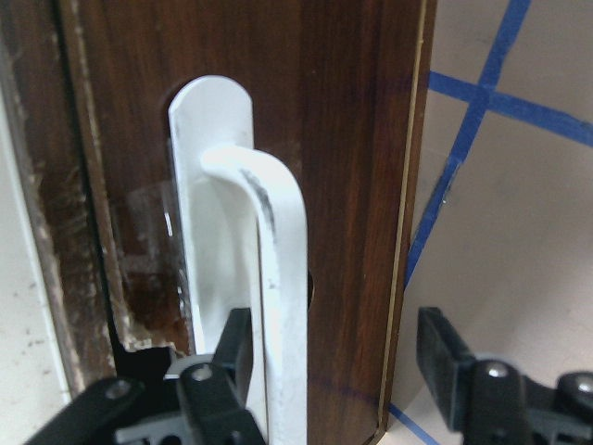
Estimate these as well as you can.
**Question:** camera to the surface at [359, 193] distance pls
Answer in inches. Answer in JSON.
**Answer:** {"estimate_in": 8.7}

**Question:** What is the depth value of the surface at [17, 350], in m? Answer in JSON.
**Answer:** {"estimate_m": 0.122}

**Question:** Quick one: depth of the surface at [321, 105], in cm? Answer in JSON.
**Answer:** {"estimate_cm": 18.2}

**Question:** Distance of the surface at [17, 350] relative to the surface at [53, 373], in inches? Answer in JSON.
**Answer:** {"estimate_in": 0.6}

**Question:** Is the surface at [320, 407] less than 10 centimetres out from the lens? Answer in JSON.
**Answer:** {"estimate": false}

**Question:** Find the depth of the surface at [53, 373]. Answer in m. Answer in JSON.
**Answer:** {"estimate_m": 0.131}

